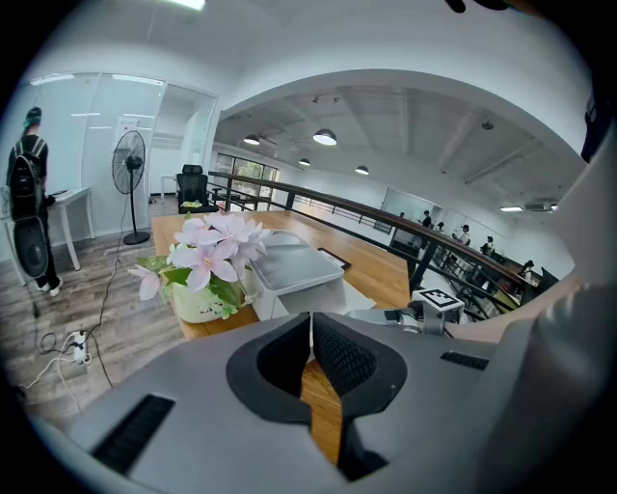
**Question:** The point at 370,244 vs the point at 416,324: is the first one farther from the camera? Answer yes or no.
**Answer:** yes

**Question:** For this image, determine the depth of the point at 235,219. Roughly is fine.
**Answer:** 192 mm

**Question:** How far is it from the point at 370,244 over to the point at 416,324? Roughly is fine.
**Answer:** 826 mm

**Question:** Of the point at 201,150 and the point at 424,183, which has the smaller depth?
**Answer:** the point at 201,150

